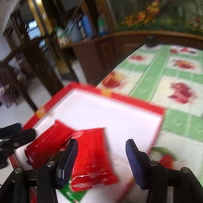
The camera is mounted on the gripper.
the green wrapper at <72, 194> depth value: 12.7 cm
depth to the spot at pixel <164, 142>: 16.8 cm
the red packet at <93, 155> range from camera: 15.8 cm
